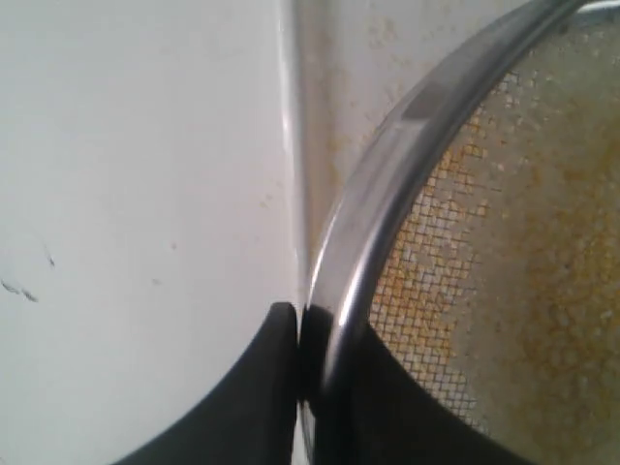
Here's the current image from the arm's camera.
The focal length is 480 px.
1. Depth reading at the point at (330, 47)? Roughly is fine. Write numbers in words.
Eight inches.
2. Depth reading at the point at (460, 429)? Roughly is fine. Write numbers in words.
Three inches.
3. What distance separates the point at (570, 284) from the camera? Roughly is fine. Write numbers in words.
Five inches.
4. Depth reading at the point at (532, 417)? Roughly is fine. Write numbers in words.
Five inches.
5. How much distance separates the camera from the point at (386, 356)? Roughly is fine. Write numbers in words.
Three inches.
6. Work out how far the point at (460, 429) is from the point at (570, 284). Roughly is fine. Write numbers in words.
Three inches.
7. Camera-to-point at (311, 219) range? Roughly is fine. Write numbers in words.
Eight inches.
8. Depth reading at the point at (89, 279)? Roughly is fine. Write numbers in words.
Eight inches.
